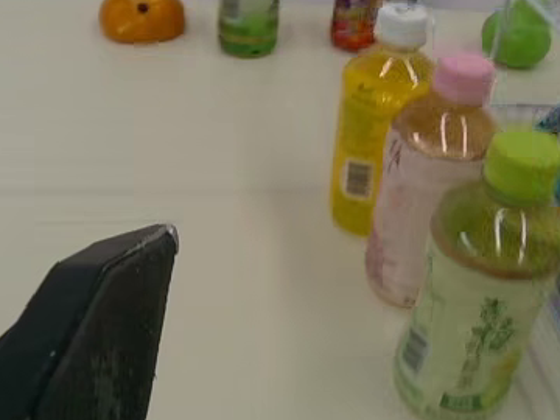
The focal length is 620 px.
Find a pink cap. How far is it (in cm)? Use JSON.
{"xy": [465, 73], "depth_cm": 29.1}
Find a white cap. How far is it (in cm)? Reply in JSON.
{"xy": [400, 25], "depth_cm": 34.4}
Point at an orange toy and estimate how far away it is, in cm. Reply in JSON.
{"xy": [137, 14], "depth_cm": 62.1}
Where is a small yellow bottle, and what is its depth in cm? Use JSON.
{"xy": [386, 77], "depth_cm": 35.4}
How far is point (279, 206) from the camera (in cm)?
44.0
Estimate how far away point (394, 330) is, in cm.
35.5
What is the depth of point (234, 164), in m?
0.476
